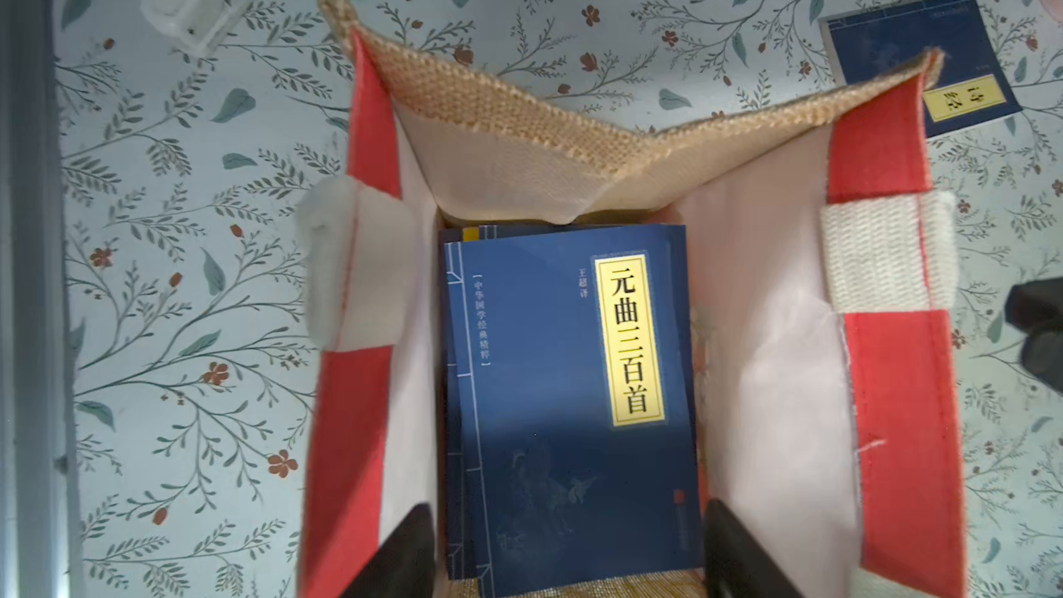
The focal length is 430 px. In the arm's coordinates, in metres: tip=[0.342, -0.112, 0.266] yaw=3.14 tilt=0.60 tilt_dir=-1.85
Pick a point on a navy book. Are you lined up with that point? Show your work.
Navy book: at (572, 337)
Going straight down, the gripper lands at: (518, 409)
Offset right in the picture ≈ 0.030 m
Offset up in the picture ≈ 0.035 m
Picture right, in the arm's axes = (cos(yaw), sin(yaw)) = (cos(3.14), sin(3.14)) = (-1.000, 0.002)
Picture up, in the arm's axes = (-sin(yaw), cos(yaw)) = (-0.002, -1.000)
Move = offset right × picture right + offset up × picture up = 0.030 × (-1.000, 0.002) + 0.035 × (-0.002, -1.000) = (-0.030, -0.035) m
Target = tip + move = (0.342, -0.112) + (-0.030, -0.035) = (0.312, -0.147) m
Distance to move = √((-0.030)² + (-0.035)²) = 0.046 m
Lined up (within 0.02 m)? 0.046 ≥ 0.02, so no
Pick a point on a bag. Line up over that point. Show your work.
Bag: at (808, 205)
Going straight down, the gripper lands at: (518, 409)
Offset right in the picture ≈ 0.102 m
Offset up in the picture ≈ 0.083 m
Picture right, in the arm's axes = (cos(yaw), sin(yaw)) = (cos(3.14), sin(3.14)) = (-1.000, 0.002)
Picture up, in the arm's axes = (-sin(yaw), cos(yaw)) = (-0.002, -1.000)
Move = offset right × picture right + offset up × picture up = 0.102 × (-1.000, 0.002) + 0.083 × (-0.002, -1.000) = (-0.102, -0.083) m
Target = tip + move = (0.342, -0.112) + (-0.102, -0.083) = (0.240, -0.195) m
Distance to move = √((-0.102)² + (-0.083)²) = 0.132 m
Lined up to begin with (within 0.02 m)? 0.132 ≥ 0.02, so no
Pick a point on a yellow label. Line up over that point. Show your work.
Yellow label: at (631, 356)
Going straight down, the gripper lands at: (518, 409)
Offset right in the picture ≈ 0.064 m
Offset up in the picture ≈ 0.025 m
Picture right, in the arm's axes = (cos(yaw), sin(yaw)) = (cos(3.14), sin(3.14)) = (-1.000, 0.002)
Picture up, in the arm's axes = (-sin(yaw), cos(yaw)) = (-0.002, -1.000)
Move = offset right × picture right + offset up × picture up = 0.064 × (-1.000, 0.002) + 0.025 × (-0.002, -1.000) = (-0.064, -0.025) m
Target = tip + move = (0.342, -0.112) + (-0.064, -0.025) = (0.278, -0.137) m
Distance to move = √((-0.064)² + (-0.025)²) = 0.069 m
Lined up to begin with (within 0.02 m)? 0.069 ≥ 0.02, so no
